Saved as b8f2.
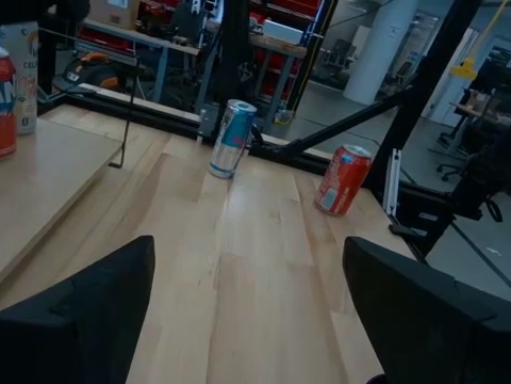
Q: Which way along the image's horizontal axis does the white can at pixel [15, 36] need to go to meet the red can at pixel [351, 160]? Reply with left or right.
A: right
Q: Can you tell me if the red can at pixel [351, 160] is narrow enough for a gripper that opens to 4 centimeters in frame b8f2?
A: no
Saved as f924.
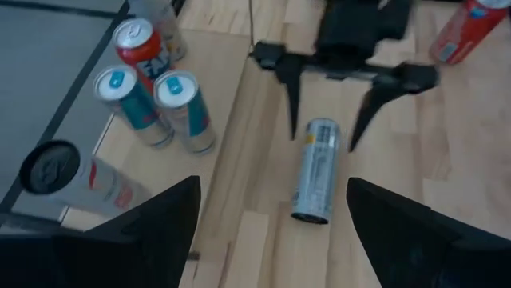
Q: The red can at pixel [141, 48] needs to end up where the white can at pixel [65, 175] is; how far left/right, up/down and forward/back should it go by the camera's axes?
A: 1.8 centimeters left, then 15.7 centimeters down, then 11.2 centimeters back
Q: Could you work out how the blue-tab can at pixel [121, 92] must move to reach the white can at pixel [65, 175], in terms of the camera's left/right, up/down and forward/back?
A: 1.9 centimeters left, then 8.8 centimeters down, then 6.1 centimeters back
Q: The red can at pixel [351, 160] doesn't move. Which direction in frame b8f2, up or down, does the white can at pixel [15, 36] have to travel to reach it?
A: down
